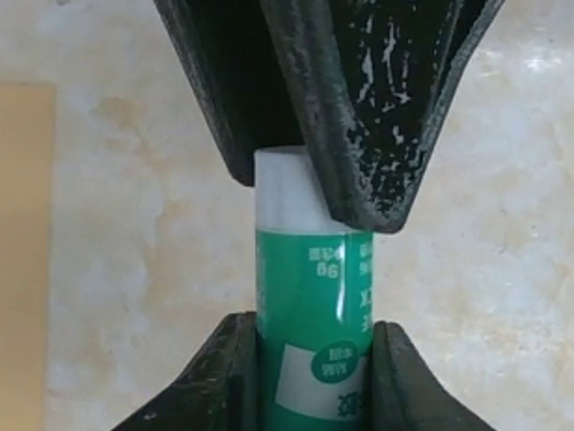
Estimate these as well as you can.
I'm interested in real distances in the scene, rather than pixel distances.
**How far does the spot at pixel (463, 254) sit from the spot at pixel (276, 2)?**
roughly 29.6 centimetres

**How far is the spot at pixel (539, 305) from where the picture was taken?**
roughly 37.8 centimetres

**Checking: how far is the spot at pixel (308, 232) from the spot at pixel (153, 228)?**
roughly 26.5 centimetres

